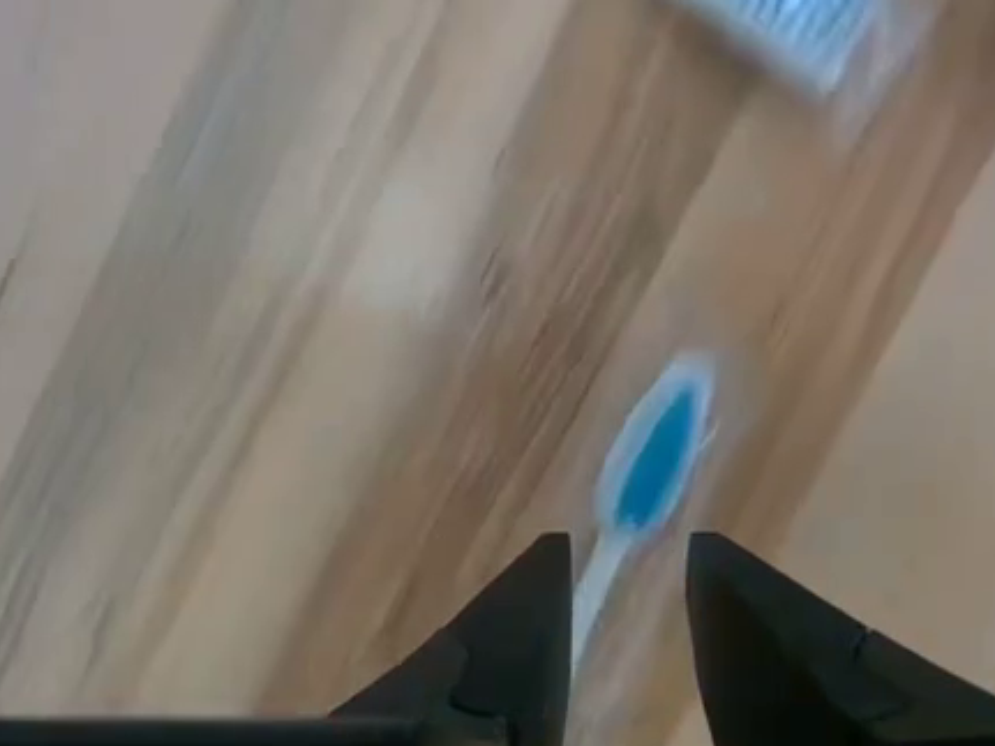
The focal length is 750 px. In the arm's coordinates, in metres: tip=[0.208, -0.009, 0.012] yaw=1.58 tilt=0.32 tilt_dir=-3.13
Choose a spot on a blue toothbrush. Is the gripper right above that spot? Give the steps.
Blue toothbrush: pixel (654, 458)
Going straight down, the gripper lands at: (629, 525)
Error right in the image ≈ 0.005 m
Error up in the image ≈ 0.012 m
Image right, in the arm's axes = (cos(yaw), sin(yaw)) = (cos(1.58), sin(1.58)) = (-0.009, 1.000)
Image up, in the arm's axes = (-sin(yaw), cos(yaw)) = (-1.000, -0.009)
Move = error right · image right + error up · image up = 0.005 · (-0.009, 1.000) + 0.012 · (-1.000, -0.009) = (-0.012, 0.005) m
Target = tip + move = (0.208, -0.009) + (-0.012, 0.005) = (0.196, -0.004) m
Distance to move = √((-0.012)² + 0.005²) = 0.013 m
Lined up (within 0.02 m)? 0.013 < 0.02, so yes
